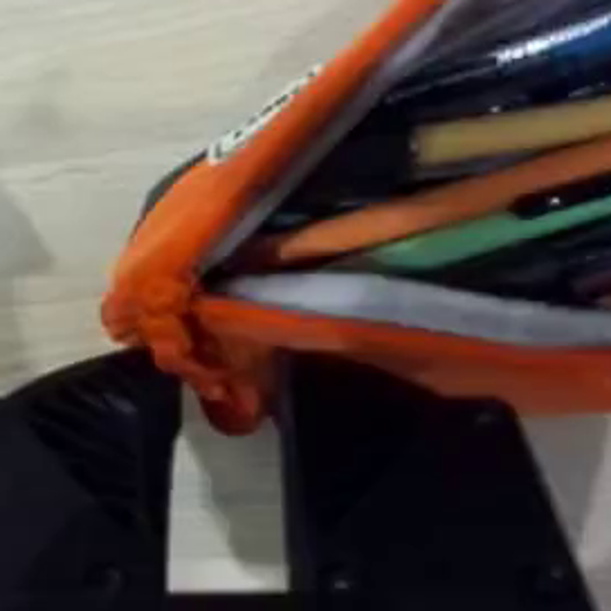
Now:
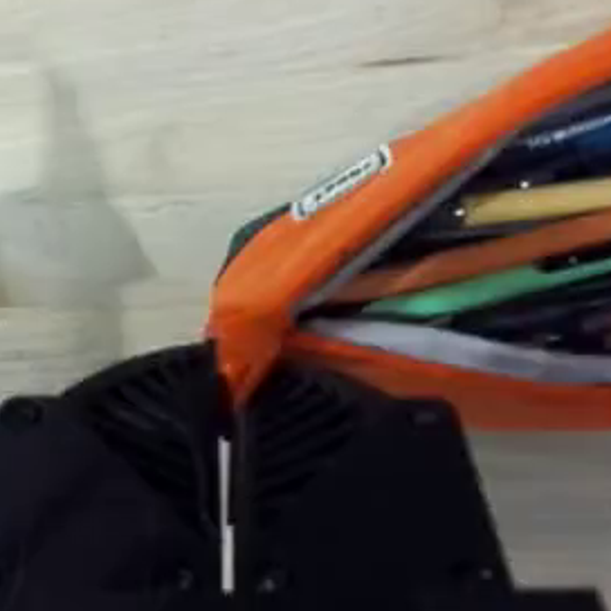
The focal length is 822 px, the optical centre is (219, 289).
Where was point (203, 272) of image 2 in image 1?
[108, 250]
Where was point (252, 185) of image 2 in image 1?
[164, 142]
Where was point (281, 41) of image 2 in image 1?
out of view
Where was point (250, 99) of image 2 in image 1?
[151, 34]
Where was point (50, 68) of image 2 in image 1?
out of view
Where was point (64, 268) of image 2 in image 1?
out of view
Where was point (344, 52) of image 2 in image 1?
out of view
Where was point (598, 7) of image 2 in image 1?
out of view
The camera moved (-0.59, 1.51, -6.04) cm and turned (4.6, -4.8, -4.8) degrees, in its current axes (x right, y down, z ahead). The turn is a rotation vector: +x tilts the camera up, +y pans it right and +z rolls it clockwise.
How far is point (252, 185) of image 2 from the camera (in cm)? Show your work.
Same point in image 1: (164, 142)
Lens distortion: small
With the camera's turn undone = (164, 142) rotated by (-4.6, 4.8, 4.8) degrees = (243, 208)
Parallax in y = 208 - 185 = 23 px
Pixels from centre = 208 - 289 = -81 px
Depth = (focal length * move down - pixels from centre * move ahead) / parallax = (822 * 1.51 - (-81) * (-6.04)) / 23 = (1241.22 - 489.24) / 23 = 751.98 / 23 = 32.7 cm
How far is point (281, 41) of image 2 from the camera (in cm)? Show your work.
Same point in image 1: out of view, so can't triangulate
Depth ~ 33.2 cm
